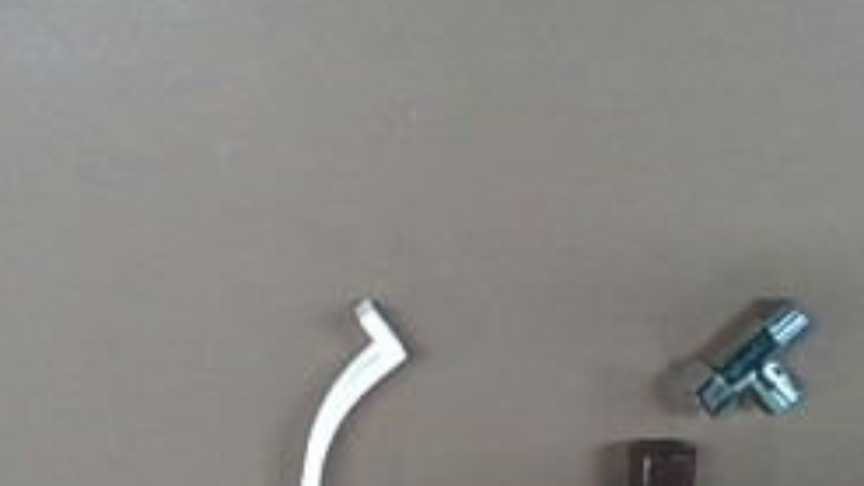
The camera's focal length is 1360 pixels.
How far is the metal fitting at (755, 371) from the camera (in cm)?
58.3
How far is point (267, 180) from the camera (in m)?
0.588
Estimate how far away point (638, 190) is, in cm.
58.8
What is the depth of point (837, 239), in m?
0.592
